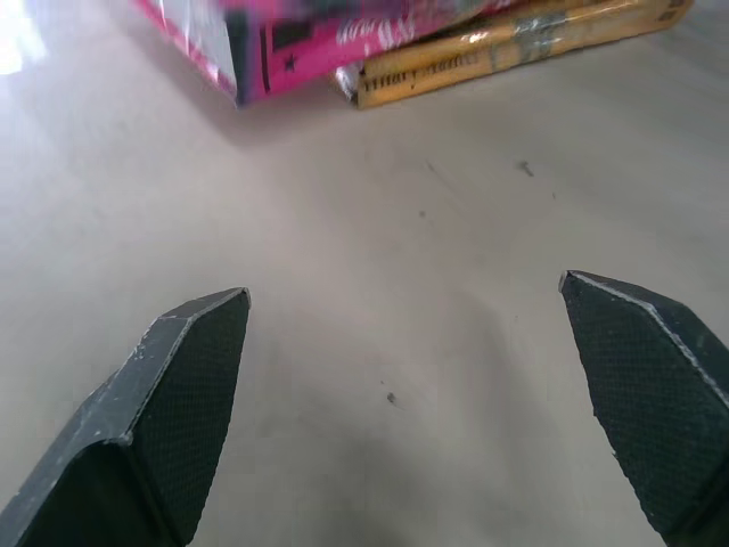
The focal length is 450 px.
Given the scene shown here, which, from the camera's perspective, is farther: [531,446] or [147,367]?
[531,446]

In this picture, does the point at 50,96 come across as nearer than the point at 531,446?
No

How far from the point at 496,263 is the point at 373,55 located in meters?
0.089

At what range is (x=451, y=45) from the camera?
18.4 centimetres

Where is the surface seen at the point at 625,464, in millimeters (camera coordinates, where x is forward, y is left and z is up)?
(78, -46, -33)

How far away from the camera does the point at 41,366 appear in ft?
0.335

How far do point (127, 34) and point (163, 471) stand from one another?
191mm

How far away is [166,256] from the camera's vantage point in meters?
0.126

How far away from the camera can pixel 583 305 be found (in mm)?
94

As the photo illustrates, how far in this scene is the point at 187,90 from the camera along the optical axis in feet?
0.560

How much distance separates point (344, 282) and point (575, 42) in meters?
0.197

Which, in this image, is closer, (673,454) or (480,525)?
(673,454)

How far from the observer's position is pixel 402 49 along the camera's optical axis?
174mm

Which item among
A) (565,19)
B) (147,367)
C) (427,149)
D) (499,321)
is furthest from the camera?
(565,19)

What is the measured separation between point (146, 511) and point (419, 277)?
0.094m

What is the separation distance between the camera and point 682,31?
11.20 inches

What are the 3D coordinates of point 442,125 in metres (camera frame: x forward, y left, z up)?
(0.184, -0.032, 0.062)

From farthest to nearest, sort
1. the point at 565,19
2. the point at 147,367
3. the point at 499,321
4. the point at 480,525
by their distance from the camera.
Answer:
the point at 565,19, the point at 499,321, the point at 480,525, the point at 147,367

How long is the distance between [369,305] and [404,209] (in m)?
0.042

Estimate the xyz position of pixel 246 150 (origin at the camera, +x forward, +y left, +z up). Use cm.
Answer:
(15.7, 4.1, 4.4)

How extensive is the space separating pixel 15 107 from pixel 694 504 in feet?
0.675

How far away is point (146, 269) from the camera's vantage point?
0.122 metres

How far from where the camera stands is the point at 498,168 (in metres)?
0.173
